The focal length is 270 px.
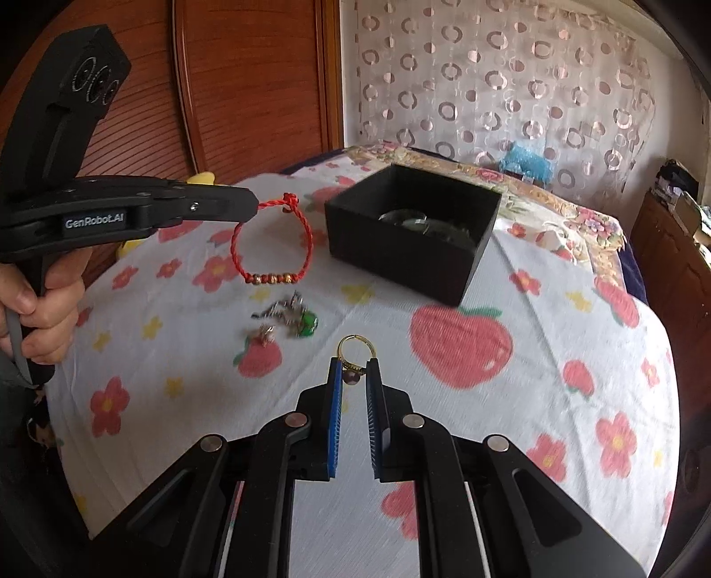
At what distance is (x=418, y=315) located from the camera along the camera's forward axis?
7.91 inches

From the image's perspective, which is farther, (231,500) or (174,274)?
(174,274)

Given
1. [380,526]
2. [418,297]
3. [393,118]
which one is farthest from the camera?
[393,118]

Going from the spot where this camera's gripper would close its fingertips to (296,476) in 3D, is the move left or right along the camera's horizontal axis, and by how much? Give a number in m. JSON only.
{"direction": "left", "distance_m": 0.018}

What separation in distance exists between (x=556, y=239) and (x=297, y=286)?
2.303 ft

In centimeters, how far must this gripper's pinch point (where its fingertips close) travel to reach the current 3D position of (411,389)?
5.0

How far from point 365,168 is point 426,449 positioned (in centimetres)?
115.8

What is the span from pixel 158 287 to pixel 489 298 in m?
0.320

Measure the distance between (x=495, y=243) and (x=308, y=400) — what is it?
10.30 inches

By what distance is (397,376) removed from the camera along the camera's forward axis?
167mm

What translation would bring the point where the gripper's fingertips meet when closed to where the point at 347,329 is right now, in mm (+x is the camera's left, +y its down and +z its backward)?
(6, -15, -65)

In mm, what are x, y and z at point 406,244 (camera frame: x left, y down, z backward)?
(-38, -40, -192)

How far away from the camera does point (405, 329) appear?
0.634 feet

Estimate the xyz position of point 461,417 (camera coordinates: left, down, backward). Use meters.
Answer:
(-0.064, 0.071, -0.145)

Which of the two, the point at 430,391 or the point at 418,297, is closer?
the point at 430,391

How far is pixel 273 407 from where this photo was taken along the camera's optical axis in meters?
0.154

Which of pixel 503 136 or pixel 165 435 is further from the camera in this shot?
pixel 503 136

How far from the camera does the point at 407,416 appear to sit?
0.078 m

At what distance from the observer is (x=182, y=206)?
0.106 m

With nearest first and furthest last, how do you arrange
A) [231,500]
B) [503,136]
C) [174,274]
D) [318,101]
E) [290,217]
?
[231,500] → [174,274] → [290,217] → [318,101] → [503,136]

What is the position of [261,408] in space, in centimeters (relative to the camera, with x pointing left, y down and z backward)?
(5.7, 6.7, -15.3)

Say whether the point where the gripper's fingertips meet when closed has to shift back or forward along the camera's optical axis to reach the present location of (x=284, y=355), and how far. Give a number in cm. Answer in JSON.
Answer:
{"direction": "forward", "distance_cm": 5.1}

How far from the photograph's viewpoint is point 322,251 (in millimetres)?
260

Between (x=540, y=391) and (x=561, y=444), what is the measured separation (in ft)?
0.142

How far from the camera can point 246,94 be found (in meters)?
0.735

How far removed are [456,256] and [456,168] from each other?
1225 mm

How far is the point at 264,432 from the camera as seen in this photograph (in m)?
0.070
